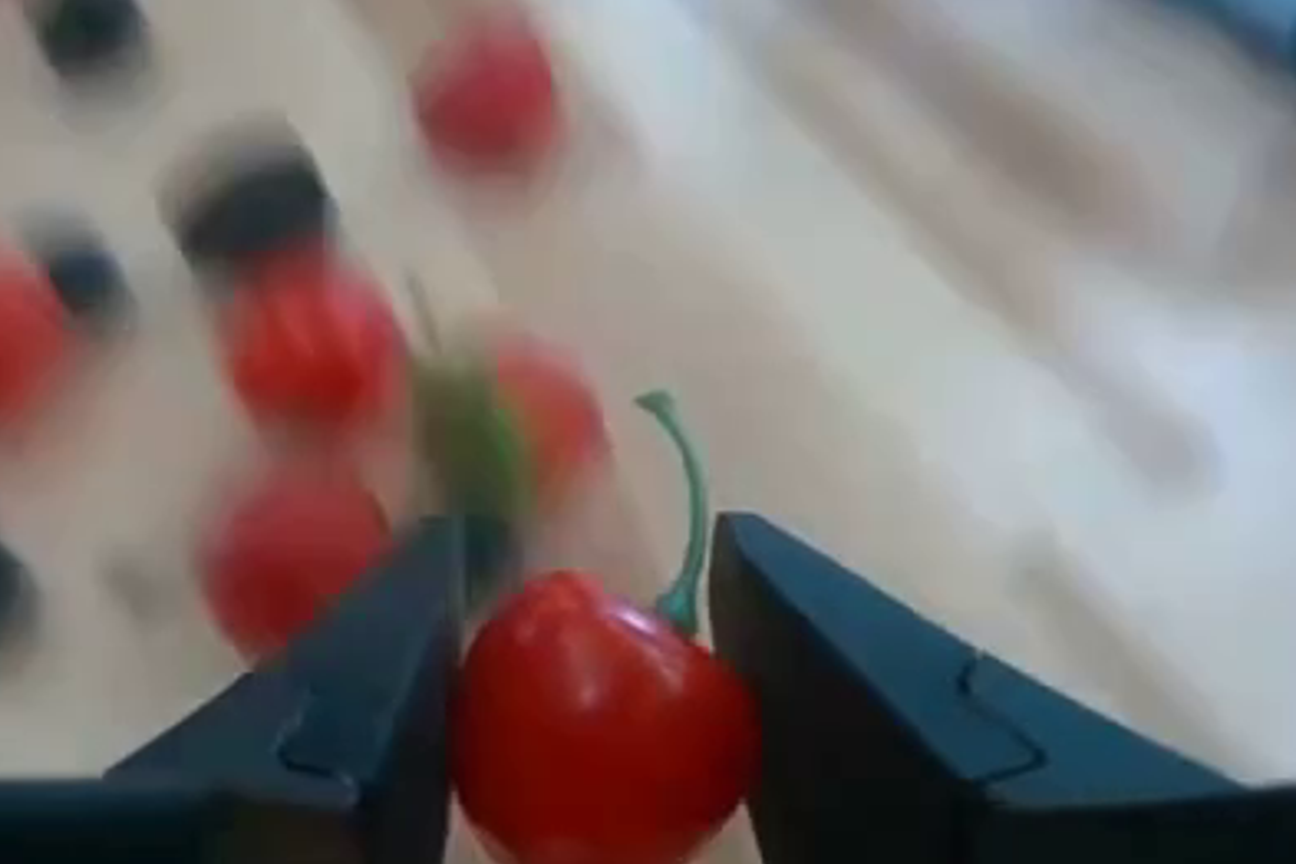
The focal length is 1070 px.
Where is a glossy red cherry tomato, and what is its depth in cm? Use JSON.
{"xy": [311, 338], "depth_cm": 14.5}
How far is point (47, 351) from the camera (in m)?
0.15
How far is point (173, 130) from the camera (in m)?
0.21
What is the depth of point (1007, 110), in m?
0.22
